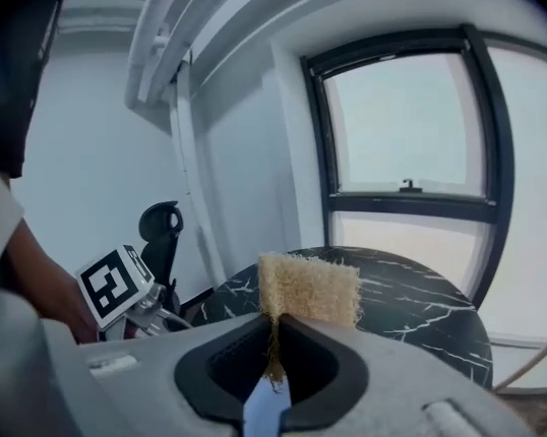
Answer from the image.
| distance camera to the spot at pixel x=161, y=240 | 22.9 inches |
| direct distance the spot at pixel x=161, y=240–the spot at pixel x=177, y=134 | 30.1 inches |
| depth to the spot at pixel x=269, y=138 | 27.8 inches |
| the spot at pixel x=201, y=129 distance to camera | 43.7 inches |
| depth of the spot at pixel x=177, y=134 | 35.7 inches |
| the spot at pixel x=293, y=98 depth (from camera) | 26.0 inches |
